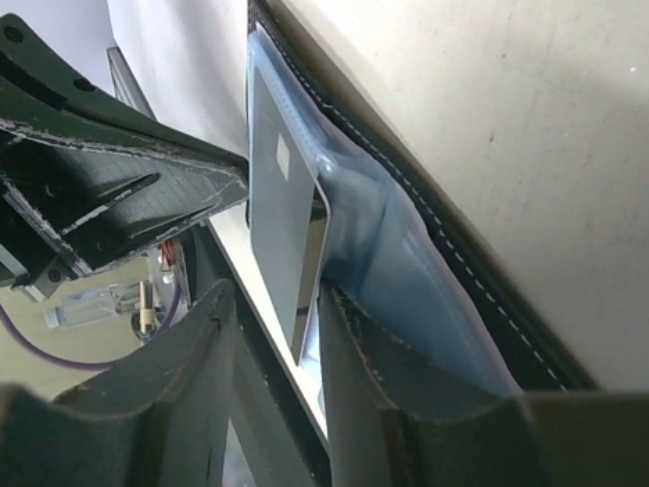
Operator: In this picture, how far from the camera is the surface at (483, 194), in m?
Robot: 0.097 metres
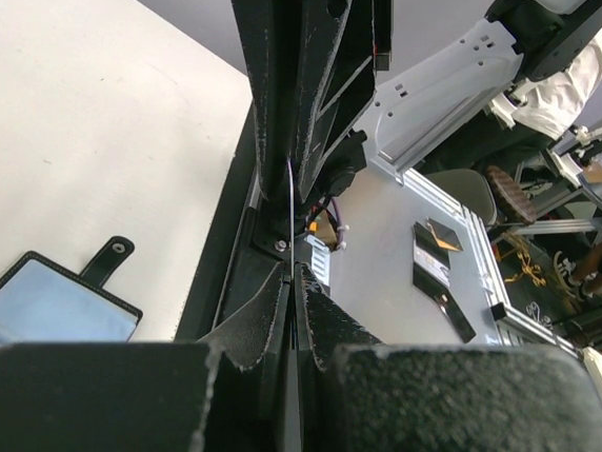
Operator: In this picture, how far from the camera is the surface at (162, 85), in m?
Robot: 0.538 metres
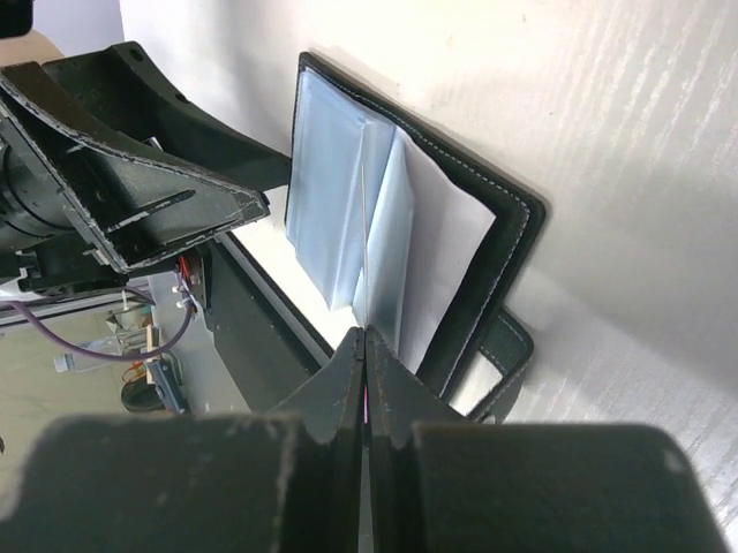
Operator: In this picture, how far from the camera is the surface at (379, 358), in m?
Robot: 0.111 metres
